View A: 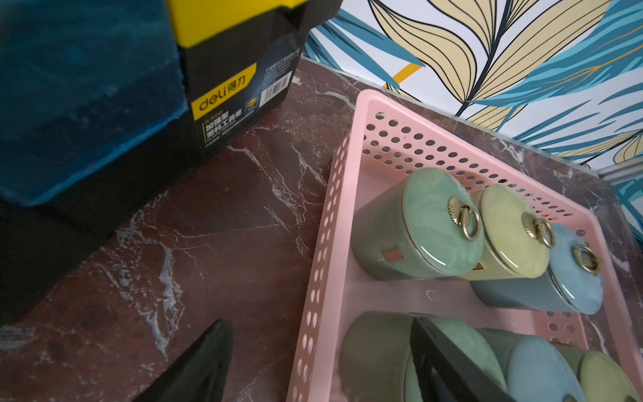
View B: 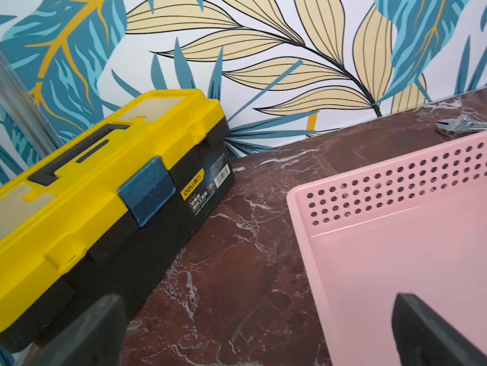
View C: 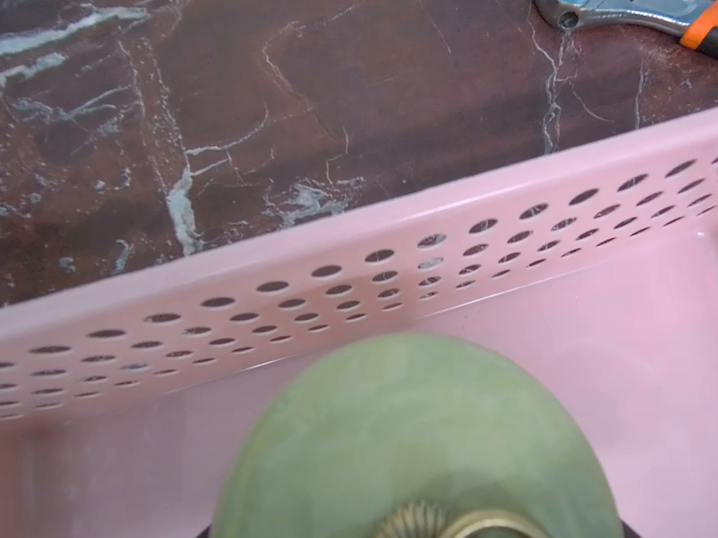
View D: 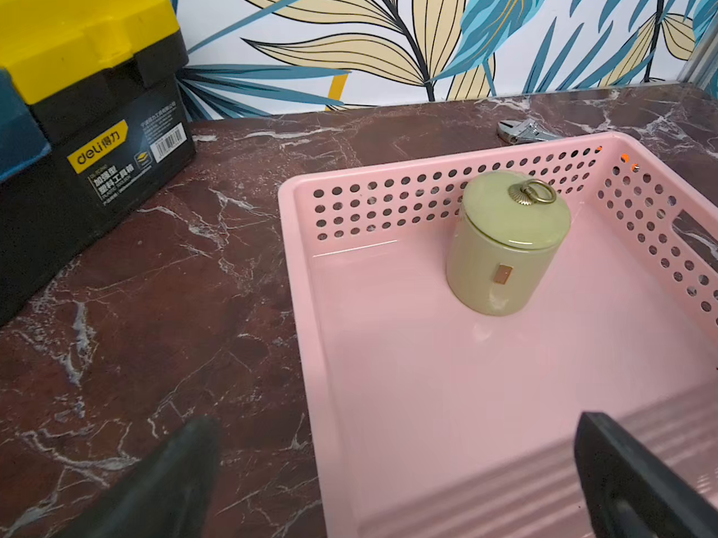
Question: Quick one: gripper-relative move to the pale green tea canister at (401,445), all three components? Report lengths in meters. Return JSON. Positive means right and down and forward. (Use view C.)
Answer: {"right_m": -0.002, "down_m": -0.037, "forward_m": -0.010}

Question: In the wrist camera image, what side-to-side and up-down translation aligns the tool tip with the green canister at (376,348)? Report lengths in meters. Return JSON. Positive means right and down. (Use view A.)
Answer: {"right_m": 0.039, "down_m": 0.071}

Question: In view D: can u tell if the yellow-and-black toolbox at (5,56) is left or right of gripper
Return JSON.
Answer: {"answer": "left"}

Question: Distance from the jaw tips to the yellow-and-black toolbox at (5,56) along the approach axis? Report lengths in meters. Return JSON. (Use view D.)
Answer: {"answer_m": 0.183}

